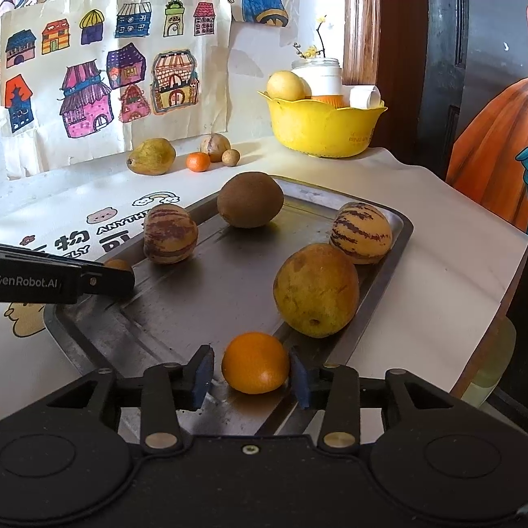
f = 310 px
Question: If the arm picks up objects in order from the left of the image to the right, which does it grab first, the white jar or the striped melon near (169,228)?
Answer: the striped melon

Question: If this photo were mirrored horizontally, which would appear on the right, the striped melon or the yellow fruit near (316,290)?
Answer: the striped melon

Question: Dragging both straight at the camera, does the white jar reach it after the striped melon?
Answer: yes

